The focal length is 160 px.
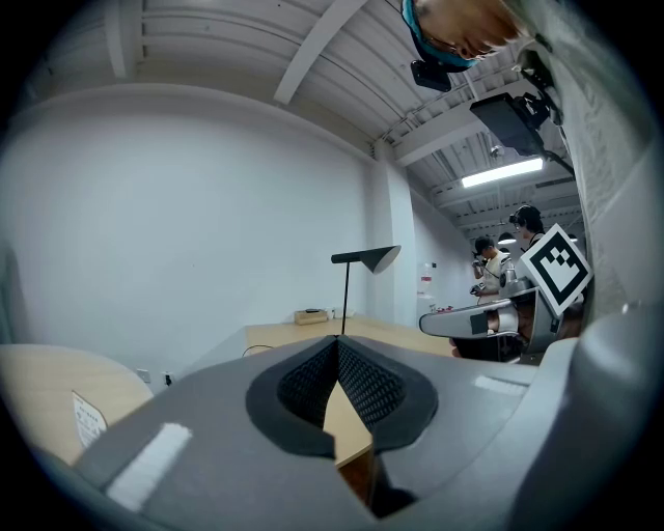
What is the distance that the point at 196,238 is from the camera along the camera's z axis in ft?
2.63

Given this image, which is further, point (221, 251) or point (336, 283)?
point (336, 283)

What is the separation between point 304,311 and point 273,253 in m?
0.50

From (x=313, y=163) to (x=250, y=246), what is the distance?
3.149 ft

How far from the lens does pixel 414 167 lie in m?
2.33

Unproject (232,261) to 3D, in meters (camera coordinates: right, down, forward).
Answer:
(-0.648, -0.003, 0.932)

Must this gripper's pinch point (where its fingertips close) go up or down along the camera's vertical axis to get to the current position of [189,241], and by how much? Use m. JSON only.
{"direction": "up", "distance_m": 0.185}

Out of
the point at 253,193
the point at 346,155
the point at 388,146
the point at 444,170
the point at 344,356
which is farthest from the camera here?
the point at 444,170

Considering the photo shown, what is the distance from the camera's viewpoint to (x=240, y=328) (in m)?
0.93

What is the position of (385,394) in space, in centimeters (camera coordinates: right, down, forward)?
(2.7, 6.6, 6.1)

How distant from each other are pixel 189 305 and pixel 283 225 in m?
0.85

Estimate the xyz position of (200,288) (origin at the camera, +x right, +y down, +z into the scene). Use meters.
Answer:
(-0.816, 0.167, 0.805)

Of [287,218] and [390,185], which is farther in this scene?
[390,185]

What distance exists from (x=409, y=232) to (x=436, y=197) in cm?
219.4

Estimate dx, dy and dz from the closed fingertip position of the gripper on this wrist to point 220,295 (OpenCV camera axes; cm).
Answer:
(-72.1, 15.8, 76.4)

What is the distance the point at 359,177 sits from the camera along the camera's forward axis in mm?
1665

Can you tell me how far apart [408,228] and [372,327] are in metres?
1.32

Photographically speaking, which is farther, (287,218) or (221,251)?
(287,218)

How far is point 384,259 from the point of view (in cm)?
56.9

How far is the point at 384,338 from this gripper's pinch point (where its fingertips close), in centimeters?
86.4

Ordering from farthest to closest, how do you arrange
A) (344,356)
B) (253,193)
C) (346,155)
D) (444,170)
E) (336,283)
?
(444,170) → (346,155) → (336,283) → (253,193) → (344,356)

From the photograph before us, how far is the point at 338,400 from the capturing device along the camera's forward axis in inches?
12.89

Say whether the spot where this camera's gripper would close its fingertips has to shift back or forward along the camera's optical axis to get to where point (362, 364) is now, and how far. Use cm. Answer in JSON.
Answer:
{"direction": "back", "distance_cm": 3.0}

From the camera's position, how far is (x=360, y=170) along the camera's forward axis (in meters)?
1.68

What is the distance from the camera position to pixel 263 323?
1.02 meters

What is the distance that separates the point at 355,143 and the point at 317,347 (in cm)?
210.8

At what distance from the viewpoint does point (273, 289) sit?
108.1cm
